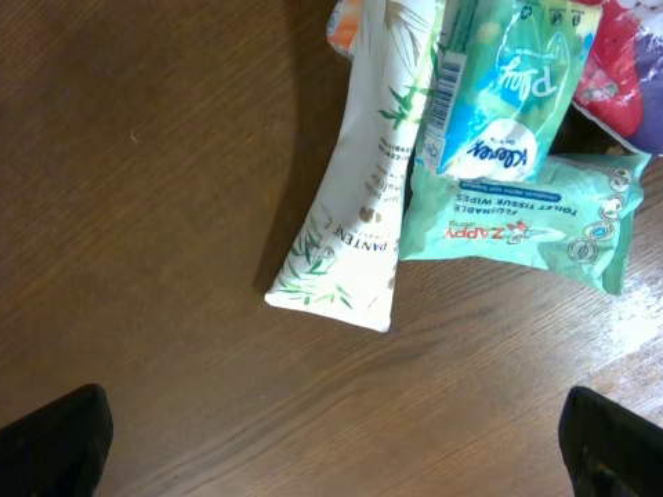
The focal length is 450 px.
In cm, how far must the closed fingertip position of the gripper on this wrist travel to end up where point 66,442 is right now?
5.0

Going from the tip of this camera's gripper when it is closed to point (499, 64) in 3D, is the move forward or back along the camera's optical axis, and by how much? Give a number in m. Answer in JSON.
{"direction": "forward", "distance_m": 0.084}

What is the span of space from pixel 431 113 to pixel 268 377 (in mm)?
192

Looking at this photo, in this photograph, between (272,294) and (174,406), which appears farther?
(174,406)

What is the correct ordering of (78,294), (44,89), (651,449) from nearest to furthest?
(651,449) → (44,89) → (78,294)

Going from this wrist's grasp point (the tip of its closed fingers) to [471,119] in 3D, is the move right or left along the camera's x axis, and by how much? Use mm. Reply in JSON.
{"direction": "right", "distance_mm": 59}

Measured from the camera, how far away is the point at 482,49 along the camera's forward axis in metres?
0.181

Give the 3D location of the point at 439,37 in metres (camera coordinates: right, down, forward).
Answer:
(0.045, -0.087, 0.184)

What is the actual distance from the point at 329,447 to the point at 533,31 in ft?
0.876

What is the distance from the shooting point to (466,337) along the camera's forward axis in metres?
0.282

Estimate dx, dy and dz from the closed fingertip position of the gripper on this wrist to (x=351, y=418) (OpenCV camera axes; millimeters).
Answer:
(14, 78, 202)

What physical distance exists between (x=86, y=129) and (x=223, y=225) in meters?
0.098

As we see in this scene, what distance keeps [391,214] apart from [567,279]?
13.2cm

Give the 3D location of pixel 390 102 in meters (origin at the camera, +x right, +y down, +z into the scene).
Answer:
(0.026, -0.064, 0.195)

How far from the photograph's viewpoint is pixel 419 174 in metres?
0.240

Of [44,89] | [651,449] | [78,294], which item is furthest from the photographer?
[78,294]

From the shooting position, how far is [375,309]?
26.3 cm

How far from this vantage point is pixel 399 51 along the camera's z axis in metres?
0.185

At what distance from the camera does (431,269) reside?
0.896 feet

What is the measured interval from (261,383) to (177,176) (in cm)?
14.2

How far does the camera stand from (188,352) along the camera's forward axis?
29.1 centimetres

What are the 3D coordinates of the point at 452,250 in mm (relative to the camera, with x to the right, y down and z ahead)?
(67, 1, 251)

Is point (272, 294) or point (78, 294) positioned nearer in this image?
point (272, 294)

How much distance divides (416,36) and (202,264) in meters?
0.178

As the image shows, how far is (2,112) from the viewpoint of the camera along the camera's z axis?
263mm

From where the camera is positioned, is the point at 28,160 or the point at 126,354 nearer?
the point at 28,160

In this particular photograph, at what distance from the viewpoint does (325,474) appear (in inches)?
12.08
